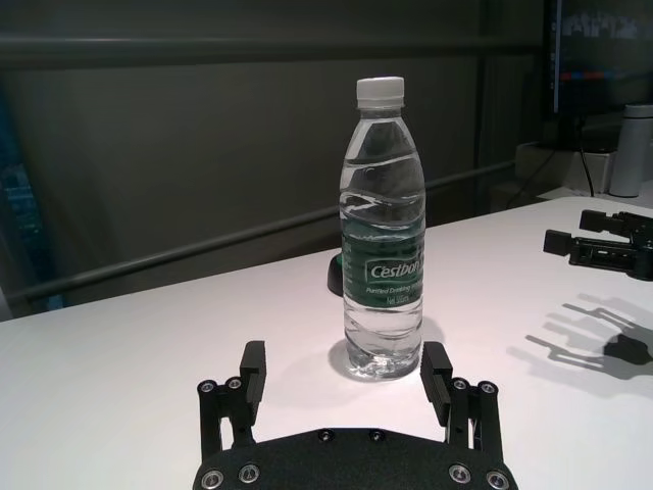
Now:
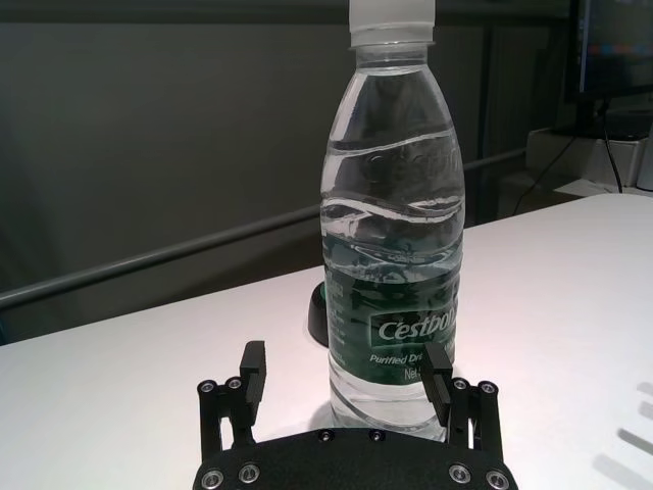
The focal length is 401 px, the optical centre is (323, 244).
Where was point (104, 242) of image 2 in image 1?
[151, 236]
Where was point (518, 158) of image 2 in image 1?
[508, 168]
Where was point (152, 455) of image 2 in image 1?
[232, 353]
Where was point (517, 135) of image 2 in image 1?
[510, 147]
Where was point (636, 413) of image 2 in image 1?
[541, 331]
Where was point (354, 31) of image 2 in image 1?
[359, 99]
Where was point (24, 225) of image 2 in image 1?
[90, 221]
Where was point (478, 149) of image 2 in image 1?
[474, 160]
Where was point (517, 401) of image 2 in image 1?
[467, 326]
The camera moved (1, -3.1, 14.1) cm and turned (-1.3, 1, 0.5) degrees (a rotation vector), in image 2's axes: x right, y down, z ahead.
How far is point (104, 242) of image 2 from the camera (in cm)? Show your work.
Same point in image 1: (151, 236)
Lens distortion: small
Without the rotation = (151, 236) rotated by (1.3, -1, -0.5) degrees = (142, 228)
Shift in x = 142 - 104 = 38 px
Pixels from centre = 142 - 323 = -181 px
Depth = (focal length · move right - pixels from centre · move ahead) / shift = (401 · 1 - (-181) · 14.1) / 38 = (401 - (-2552.1)) / 38 = 2953.1 / 38 = 77.7 cm
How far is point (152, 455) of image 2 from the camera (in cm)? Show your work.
Same point in image 1: (232, 353)
Lens distortion: small
Without the rotation = (232, 353) rotated by (1.3, -1, -0.5) degrees = (226, 345)
Shift in y = 345 - 455 = -110 px
Pixels from centre = 345 - 244 = 101 px
Depth = (focal length · move down - pixels from centre · move ahead) / shift = (401 · (-3.1) - 101 · 14.1) / (-110) = (-1243.1 - 1424.1) / (-110) = -2667.2 / (-110) = 24.2 cm
